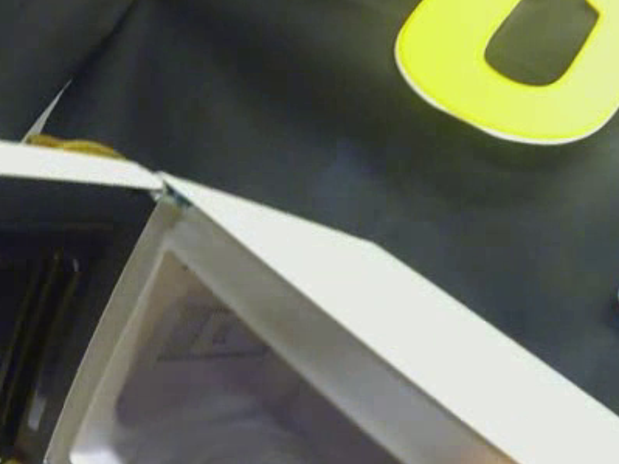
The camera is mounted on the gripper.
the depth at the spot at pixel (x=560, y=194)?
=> 0.500 m.
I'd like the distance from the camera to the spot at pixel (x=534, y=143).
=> 0.523 m.
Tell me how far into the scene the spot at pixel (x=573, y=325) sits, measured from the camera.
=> 0.465 m.
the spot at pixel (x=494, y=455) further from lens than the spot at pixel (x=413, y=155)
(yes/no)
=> No.
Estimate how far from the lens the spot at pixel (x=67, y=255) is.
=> 0.194 m.
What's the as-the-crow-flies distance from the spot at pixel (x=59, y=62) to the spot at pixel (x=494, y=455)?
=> 0.847 m.
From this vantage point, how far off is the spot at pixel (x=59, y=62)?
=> 0.711 m.
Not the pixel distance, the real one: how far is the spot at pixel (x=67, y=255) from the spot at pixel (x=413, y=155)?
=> 0.462 m.
